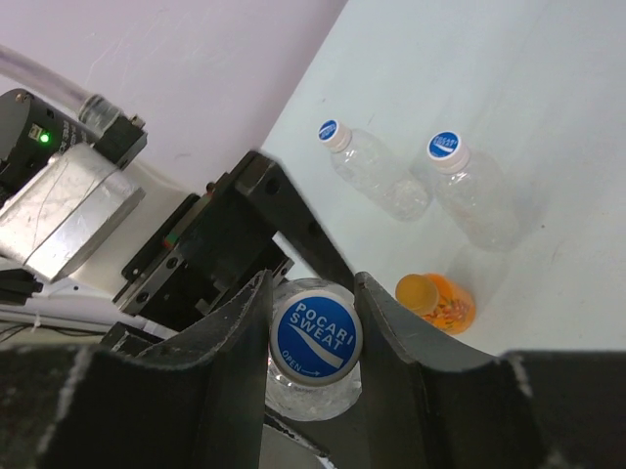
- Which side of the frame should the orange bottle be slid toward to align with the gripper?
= left
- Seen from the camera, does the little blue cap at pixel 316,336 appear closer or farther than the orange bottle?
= closer
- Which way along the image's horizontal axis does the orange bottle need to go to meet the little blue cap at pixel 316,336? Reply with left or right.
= left
